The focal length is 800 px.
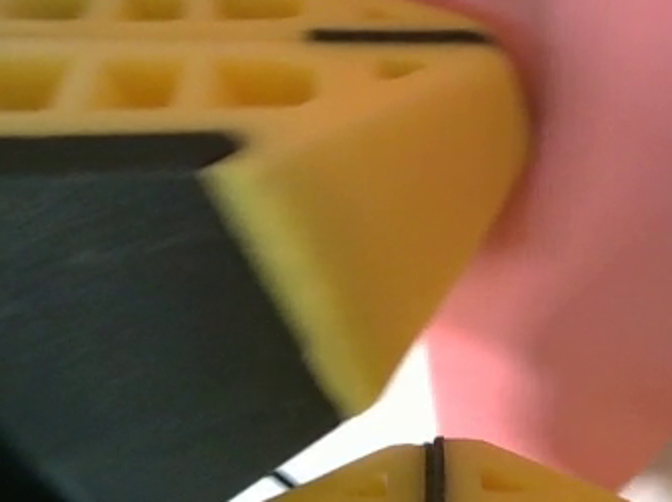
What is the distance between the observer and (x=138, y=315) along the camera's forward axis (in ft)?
0.245

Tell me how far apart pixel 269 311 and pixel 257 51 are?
0.091ft

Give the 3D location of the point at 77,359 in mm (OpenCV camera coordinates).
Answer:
(-24, 10, 77)

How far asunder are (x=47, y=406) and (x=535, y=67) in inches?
2.55

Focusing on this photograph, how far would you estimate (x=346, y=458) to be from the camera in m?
0.152

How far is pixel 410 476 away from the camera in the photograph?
0.081 m

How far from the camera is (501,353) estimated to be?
0.111 m

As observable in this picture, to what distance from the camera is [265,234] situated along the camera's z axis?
0.232 ft

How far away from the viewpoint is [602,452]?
0.102 metres

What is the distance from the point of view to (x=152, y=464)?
88mm

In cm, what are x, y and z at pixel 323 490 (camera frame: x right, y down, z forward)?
(-0.1, 2.3, 8.0)

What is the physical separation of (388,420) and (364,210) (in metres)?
0.071

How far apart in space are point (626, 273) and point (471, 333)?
29 millimetres

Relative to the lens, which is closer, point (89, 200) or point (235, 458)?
point (89, 200)

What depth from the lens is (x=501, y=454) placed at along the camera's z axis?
0.084 m

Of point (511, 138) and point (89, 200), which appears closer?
point (89, 200)

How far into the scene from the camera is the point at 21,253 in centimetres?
6.9

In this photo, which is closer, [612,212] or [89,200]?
[89,200]

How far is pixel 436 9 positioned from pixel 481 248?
0.034m

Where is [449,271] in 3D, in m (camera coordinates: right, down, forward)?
(0.013, 0.002, 0.087)
